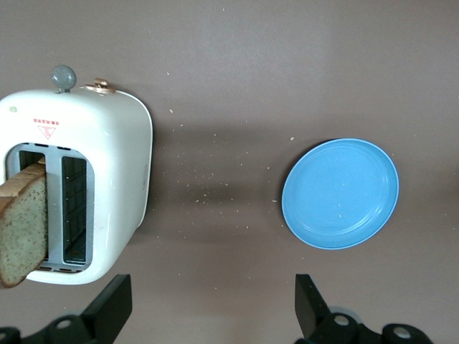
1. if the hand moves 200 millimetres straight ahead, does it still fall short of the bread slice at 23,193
No.
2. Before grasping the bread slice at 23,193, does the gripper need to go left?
Yes.
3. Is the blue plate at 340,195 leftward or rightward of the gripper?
Right.
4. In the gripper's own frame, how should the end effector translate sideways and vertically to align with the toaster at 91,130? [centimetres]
12.9 centimetres left; 9.6 centimetres up.
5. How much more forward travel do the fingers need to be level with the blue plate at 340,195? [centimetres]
31.7 centimetres.
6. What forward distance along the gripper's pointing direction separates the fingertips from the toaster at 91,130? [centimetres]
11.9 centimetres.
